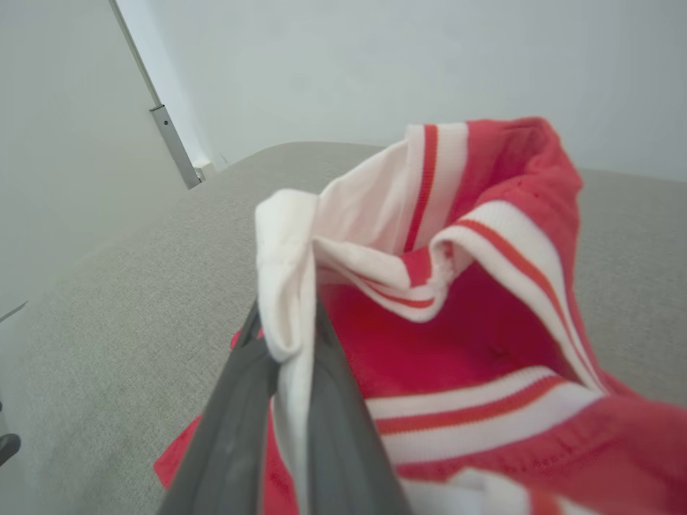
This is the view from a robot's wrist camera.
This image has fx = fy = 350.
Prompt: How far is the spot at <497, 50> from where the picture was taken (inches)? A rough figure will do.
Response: approximately 19 in

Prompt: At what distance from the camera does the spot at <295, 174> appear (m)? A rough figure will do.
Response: approximately 0.46 m

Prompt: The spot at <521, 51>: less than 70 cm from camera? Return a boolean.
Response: true

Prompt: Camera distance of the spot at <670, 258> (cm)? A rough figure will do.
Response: approximately 21 cm

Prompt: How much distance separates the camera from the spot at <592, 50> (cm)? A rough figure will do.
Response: approximately 43 cm

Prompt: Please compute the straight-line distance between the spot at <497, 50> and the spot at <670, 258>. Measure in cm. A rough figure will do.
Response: approximately 38 cm

